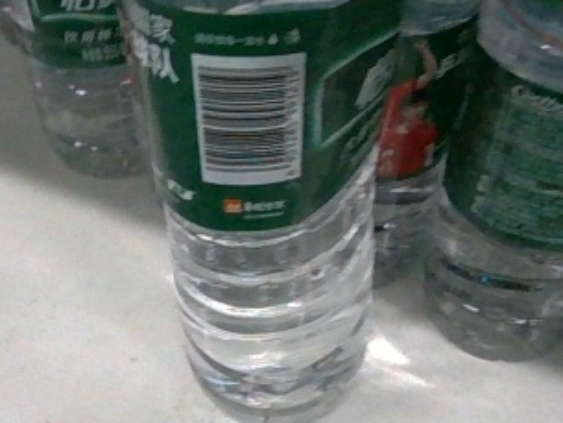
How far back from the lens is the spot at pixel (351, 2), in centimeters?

14.4cm.

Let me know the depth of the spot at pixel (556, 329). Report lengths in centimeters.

25.6cm.

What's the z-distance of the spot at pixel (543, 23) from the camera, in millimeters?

185mm.

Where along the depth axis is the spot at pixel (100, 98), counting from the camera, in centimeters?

30.9cm.

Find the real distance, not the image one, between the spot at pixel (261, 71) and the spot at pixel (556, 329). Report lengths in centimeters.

16.6cm.

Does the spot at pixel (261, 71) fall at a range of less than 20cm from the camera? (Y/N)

Y.

